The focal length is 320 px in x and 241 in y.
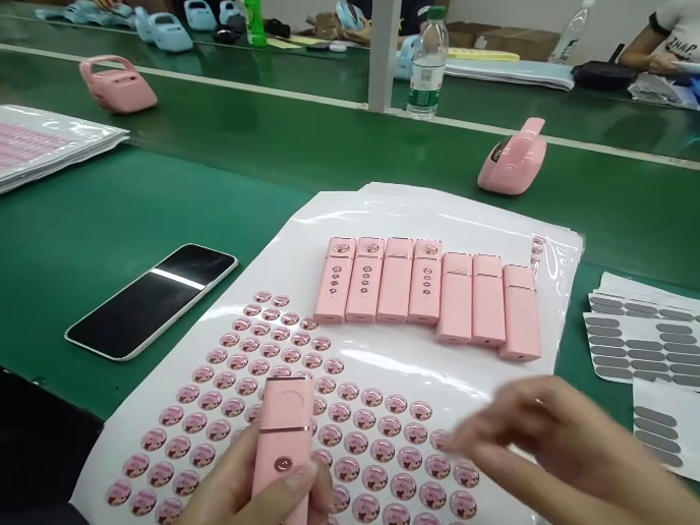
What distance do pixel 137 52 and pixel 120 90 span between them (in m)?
1.033

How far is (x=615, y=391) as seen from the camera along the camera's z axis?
26.6 cm

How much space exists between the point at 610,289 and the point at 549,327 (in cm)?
11.0

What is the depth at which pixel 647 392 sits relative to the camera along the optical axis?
0.865 ft

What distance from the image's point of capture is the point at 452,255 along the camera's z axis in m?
0.328

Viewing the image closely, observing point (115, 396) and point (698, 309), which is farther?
point (698, 309)

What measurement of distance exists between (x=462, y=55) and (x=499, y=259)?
103.7 cm

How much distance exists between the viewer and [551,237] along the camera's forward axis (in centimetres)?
37.6

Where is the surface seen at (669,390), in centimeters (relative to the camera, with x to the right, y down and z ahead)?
(28.5, 15.1, 26.4)

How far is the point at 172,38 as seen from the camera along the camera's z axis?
97.2 centimetres

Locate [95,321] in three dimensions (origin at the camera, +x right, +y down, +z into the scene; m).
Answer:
(-0.246, 0.074, 0.325)

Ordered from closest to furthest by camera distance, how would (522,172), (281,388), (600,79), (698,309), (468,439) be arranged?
(468,439)
(281,388)
(698,309)
(522,172)
(600,79)

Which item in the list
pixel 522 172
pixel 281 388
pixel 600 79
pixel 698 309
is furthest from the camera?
pixel 600 79

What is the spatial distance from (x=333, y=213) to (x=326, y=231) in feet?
0.148

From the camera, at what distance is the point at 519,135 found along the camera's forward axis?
1.291ft

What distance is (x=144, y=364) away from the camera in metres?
0.298

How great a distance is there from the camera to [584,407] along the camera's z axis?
5.24 inches

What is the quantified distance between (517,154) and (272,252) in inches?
13.89

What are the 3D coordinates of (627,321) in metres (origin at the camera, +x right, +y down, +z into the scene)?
(0.280, 0.078, 0.300)

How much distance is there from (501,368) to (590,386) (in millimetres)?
86

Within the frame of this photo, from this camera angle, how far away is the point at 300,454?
0.178m

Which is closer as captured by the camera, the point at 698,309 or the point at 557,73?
the point at 698,309
